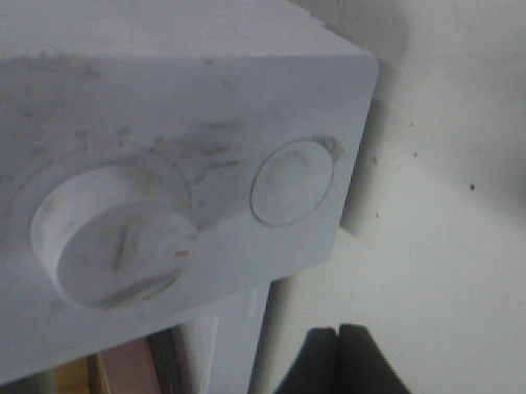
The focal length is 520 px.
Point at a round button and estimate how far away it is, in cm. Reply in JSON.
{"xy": [293, 182], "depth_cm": 18.0}
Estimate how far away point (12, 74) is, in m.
0.109
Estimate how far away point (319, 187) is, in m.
0.191
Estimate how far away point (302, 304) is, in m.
0.278
